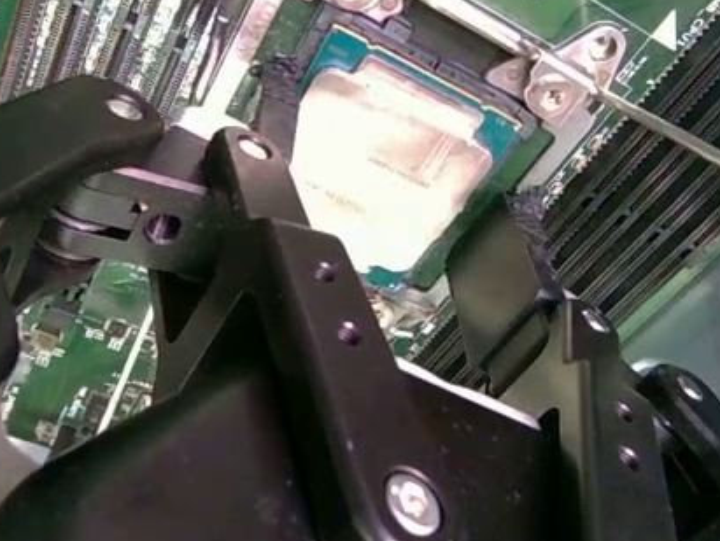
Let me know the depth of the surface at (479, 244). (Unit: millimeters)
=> 153
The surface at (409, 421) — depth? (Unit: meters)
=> 0.073
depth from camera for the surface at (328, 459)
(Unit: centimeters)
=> 6.6
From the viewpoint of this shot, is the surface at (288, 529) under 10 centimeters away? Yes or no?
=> Yes
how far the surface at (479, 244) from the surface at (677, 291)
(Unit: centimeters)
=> 6.2
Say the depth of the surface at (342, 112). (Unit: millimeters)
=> 139
